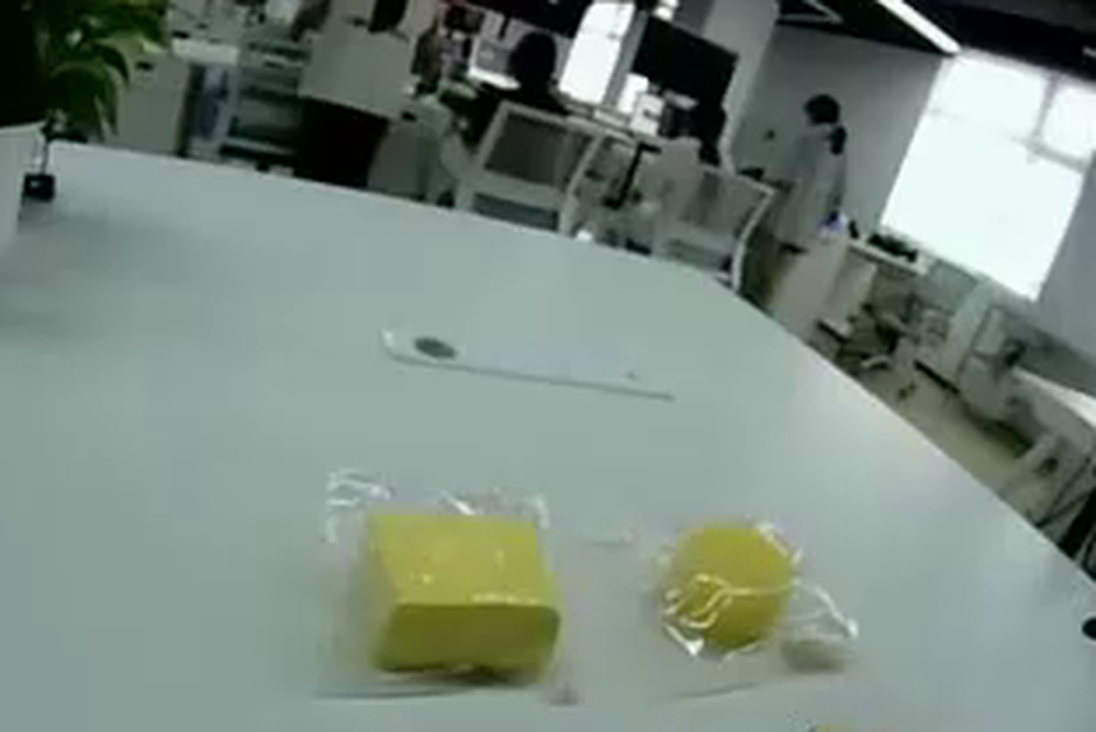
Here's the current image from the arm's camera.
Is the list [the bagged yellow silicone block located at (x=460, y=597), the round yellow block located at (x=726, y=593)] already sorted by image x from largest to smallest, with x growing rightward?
no

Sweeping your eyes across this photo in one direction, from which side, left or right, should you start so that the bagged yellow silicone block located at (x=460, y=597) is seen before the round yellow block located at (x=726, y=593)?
left

